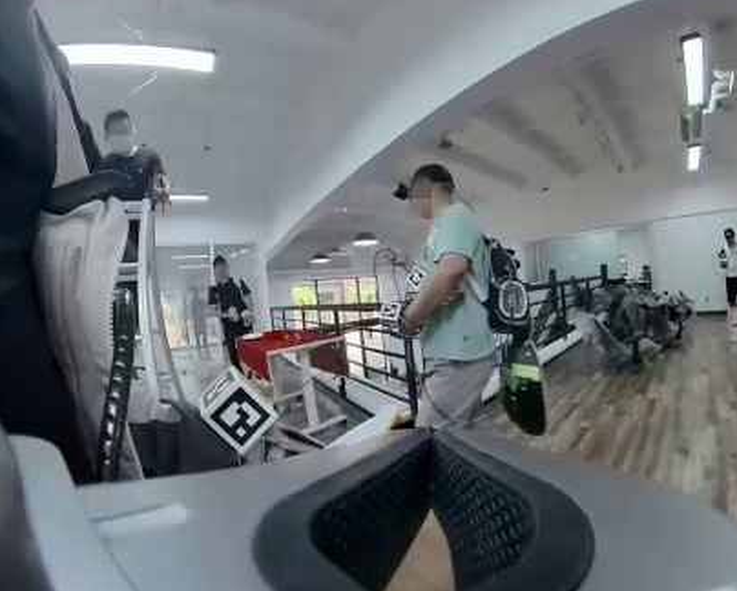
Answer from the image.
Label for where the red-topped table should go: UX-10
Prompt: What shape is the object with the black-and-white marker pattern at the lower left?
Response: A cube

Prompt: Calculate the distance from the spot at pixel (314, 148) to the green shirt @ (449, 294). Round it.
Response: 3.2 m

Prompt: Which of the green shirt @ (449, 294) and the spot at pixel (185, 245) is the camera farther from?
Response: the spot at pixel (185, 245)

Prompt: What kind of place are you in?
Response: I'm in a large indoor room with white walls, ceiling lights and a black railing.

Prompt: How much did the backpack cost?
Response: I can't tell the backpack's price from this photo.

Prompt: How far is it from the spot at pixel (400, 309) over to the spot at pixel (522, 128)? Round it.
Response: 4.3 m

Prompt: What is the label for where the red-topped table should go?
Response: The red-topped table should go to UX-10.

